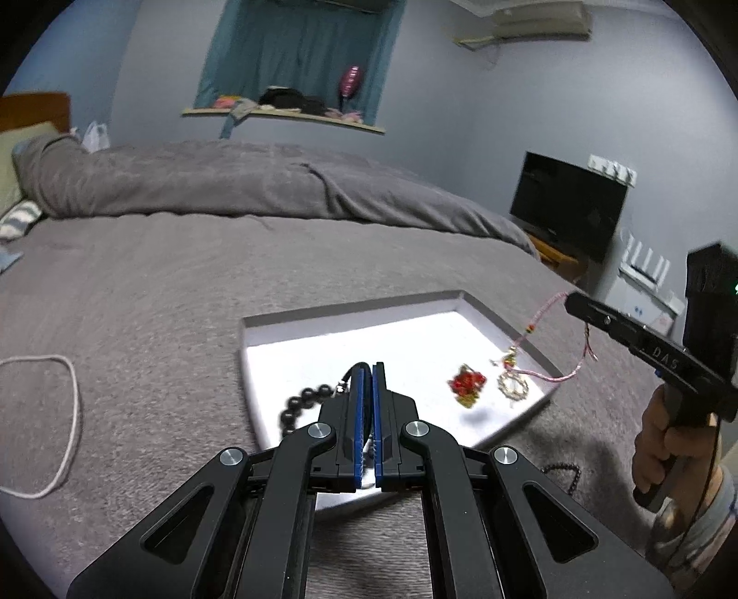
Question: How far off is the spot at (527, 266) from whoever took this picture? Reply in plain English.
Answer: The spot at (527, 266) has a depth from the camera of 69.8 cm.

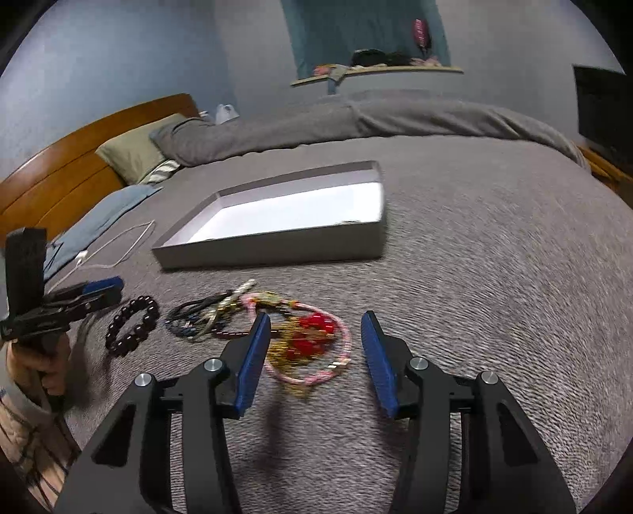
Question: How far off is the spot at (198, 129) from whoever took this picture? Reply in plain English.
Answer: The spot at (198, 129) has a depth from the camera of 112.1 cm.

